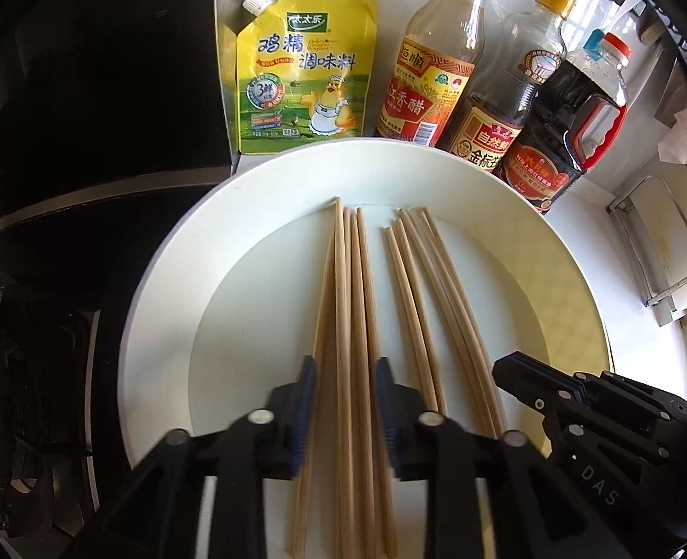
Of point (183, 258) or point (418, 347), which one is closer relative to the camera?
point (183, 258)

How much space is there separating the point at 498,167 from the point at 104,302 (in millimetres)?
410

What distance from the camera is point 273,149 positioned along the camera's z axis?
254mm

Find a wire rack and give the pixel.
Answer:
(645,243)

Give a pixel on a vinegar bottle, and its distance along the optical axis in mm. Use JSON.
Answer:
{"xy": [425, 92], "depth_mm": 184}

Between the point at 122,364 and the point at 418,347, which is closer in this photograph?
the point at 122,364

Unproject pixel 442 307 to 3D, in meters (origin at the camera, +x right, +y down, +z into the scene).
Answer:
(0.067, 0.019, 0.183)

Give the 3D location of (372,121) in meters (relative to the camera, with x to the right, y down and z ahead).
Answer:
(0.030, -0.166, 0.261)

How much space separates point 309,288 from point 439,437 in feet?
0.409

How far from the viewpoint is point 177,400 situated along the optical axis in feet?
0.401

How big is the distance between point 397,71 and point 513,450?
25.6 centimetres

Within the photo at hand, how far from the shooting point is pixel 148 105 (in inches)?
6.06

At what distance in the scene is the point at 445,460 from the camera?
0.058 metres

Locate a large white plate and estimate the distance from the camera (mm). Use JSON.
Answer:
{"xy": [172, 280], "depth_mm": 121}

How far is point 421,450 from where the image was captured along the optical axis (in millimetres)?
69

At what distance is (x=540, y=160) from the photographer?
8.43 inches

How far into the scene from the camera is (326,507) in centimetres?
11.7

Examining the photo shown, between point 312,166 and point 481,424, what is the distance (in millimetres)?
197

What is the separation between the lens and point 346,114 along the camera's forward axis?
24.0 centimetres

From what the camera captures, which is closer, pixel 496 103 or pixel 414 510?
pixel 414 510

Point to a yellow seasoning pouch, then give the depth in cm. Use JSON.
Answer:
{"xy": [301, 73], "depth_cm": 20.5}

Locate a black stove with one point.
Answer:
(48, 262)
